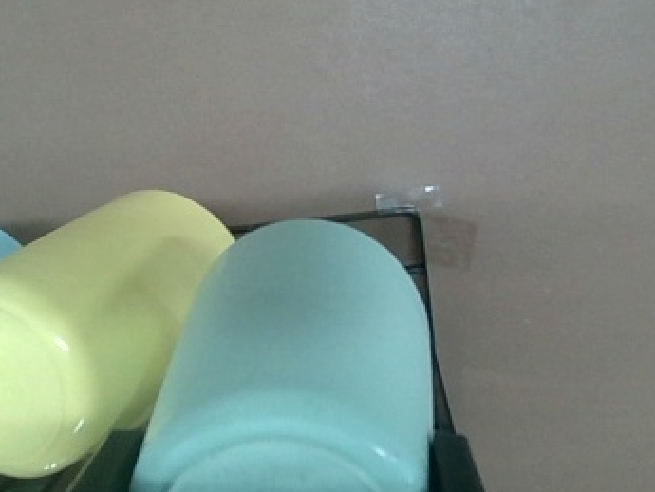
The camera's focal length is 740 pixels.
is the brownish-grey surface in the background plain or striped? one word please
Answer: plain
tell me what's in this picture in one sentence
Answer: a teal cup and a yellow cup sit upside down or tilted on a black wire rack, with a sliver of something blue at the left edge and a bit of clear tape by the rack's corner.
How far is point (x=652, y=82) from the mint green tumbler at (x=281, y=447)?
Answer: Approximately 277 millimeters.
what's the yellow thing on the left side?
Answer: it's a yellow cup lying tilted with its base toward the camera.
